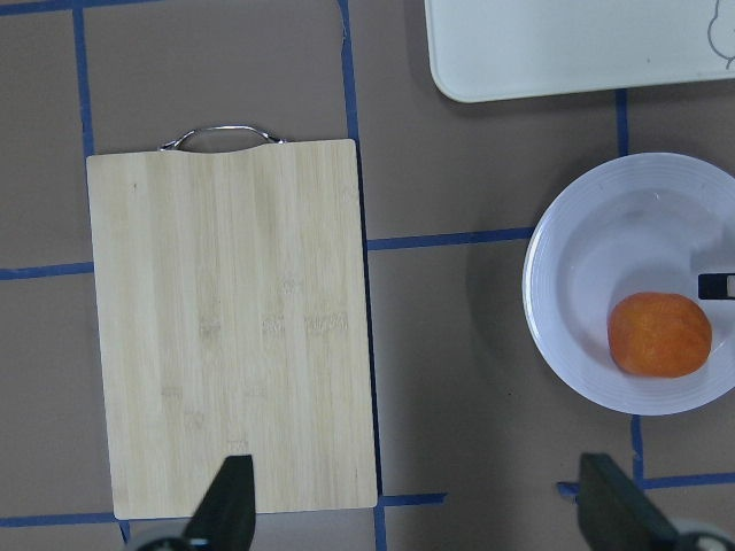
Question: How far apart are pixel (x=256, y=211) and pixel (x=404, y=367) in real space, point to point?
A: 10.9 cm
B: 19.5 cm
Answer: B: 19.5 cm

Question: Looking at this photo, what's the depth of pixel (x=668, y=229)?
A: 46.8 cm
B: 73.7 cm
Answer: A: 46.8 cm

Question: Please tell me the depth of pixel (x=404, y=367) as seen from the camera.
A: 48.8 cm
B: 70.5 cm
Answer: A: 48.8 cm

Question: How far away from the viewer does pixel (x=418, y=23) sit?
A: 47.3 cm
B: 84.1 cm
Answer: A: 47.3 cm

